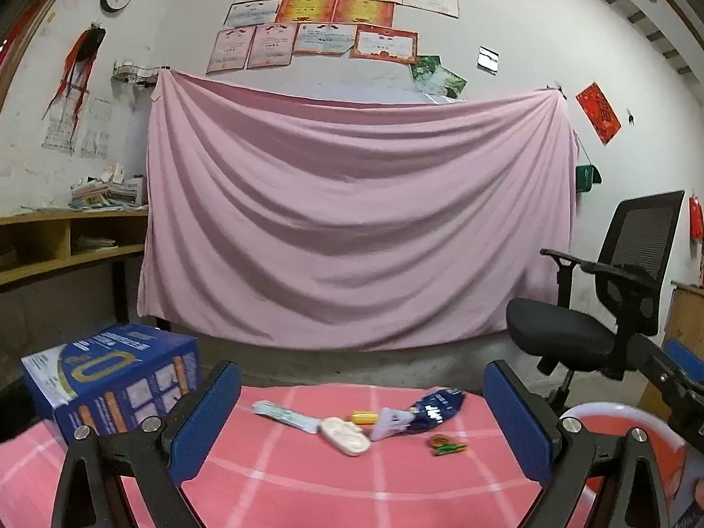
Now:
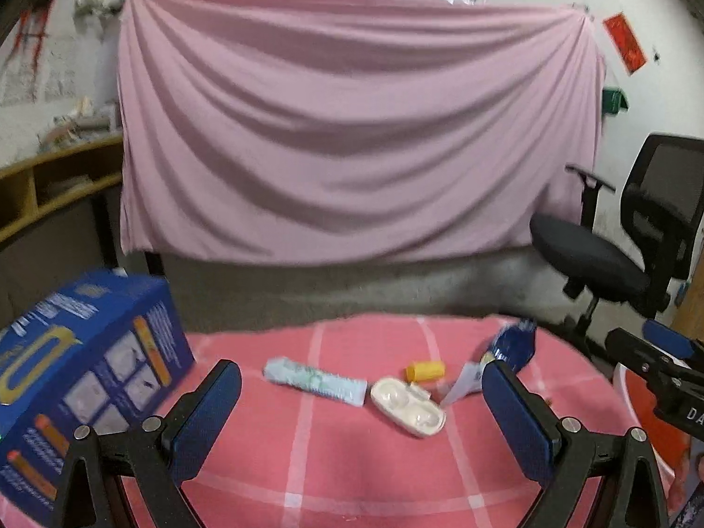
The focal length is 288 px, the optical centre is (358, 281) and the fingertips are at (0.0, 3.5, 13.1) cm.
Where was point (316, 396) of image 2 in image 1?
[284, 425]
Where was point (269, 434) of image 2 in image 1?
[249, 439]
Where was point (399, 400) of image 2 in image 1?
[339, 431]
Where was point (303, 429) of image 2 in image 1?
[271, 440]
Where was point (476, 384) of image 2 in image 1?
[399, 426]
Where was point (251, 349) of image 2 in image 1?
[245, 394]
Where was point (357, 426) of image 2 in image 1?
[308, 443]
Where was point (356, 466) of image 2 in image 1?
[304, 463]
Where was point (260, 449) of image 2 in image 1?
[240, 446]
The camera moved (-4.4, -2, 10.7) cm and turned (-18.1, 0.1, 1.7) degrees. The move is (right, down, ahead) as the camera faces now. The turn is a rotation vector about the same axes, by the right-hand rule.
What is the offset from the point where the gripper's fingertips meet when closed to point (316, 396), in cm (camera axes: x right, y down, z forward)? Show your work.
Same point in image 1: (284, 425)
Lens distortion: too large to triangulate
Estimated depth ~ 18.7 cm
Right of the camera ~ -3.0 cm
Down from the camera ~ 8.0 cm
Offset = (right, down, depth) - fingertips = (-3.0, 8.0, 18.7) - (0.0, 3.5, 13.1) = (-3.0, 4.5, 5.6) cm
Would the fingertips close on that exact spot? no
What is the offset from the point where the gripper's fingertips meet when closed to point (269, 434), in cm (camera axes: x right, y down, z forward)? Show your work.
Same point in image 1: (249, 439)
Lens distortion: too large to triangulate
Estimated depth ~ 15.1 cm
Right of the camera ~ -5.4 cm
Down from the camera ~ 9.3 cm
Offset = (right, down, depth) - fingertips = (-5.4, 9.3, 15.1) - (0.0, 3.5, 13.1) = (-5.4, 5.8, 2.0) cm
Would the fingertips close on that exact spot? no
